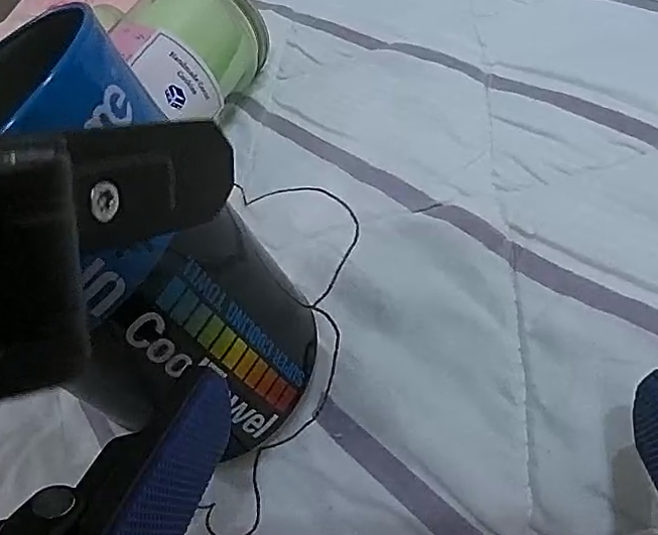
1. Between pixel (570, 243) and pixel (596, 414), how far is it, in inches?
2.1in
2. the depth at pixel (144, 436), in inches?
3.8in
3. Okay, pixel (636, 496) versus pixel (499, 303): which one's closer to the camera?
pixel (636, 496)
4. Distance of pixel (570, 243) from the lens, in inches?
6.4in
